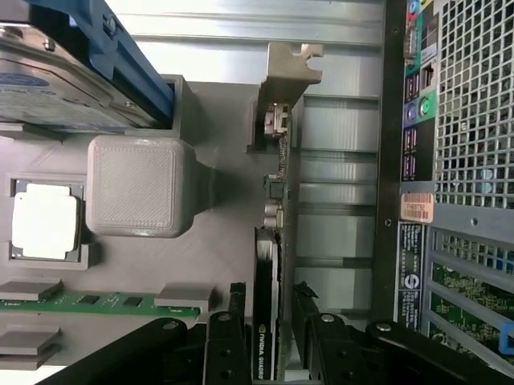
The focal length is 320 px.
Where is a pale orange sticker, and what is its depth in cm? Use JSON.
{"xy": [417, 207], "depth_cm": 19.7}
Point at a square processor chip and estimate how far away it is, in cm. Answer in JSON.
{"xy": [45, 225], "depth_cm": 21.0}
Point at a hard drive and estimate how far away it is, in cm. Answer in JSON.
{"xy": [56, 79], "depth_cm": 11.0}
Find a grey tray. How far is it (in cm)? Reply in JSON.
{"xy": [225, 240], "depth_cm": 22.9}
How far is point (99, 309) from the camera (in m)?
0.205
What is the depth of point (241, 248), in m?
0.229
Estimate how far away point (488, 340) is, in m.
0.221
